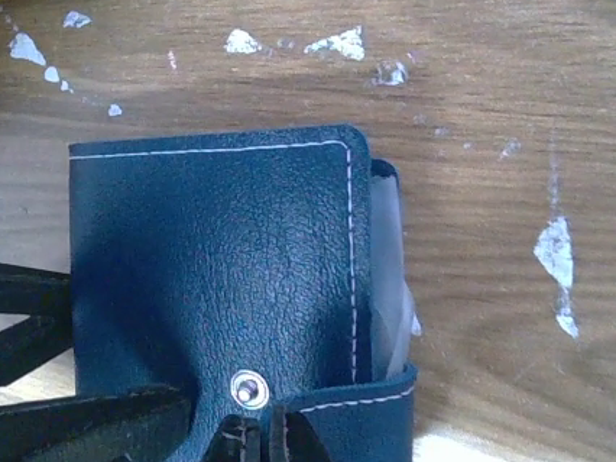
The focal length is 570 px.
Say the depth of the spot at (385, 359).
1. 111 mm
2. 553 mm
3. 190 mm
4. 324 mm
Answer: 1
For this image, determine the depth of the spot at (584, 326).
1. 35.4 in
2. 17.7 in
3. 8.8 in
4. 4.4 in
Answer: 4
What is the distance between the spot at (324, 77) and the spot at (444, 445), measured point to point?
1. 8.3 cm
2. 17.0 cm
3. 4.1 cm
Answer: 1
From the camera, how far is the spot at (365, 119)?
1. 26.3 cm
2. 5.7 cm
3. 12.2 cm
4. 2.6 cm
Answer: 3
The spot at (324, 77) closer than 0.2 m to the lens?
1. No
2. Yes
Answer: 2
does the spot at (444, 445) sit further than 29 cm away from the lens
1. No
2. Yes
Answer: 1
